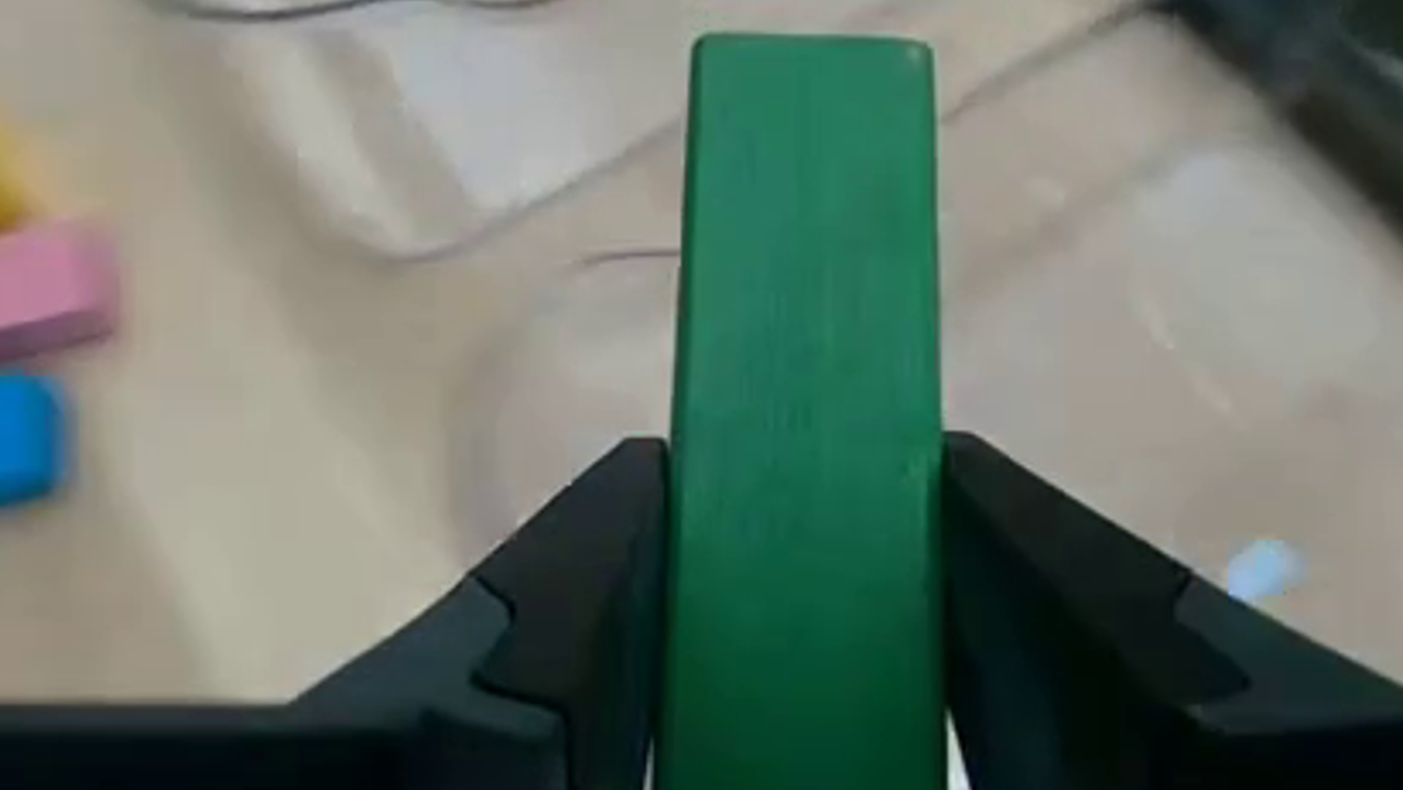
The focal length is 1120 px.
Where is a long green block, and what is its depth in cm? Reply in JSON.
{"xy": [805, 706], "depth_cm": 8.7}
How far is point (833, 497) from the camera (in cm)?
9.3
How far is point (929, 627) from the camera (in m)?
0.089
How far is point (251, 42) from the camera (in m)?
0.298
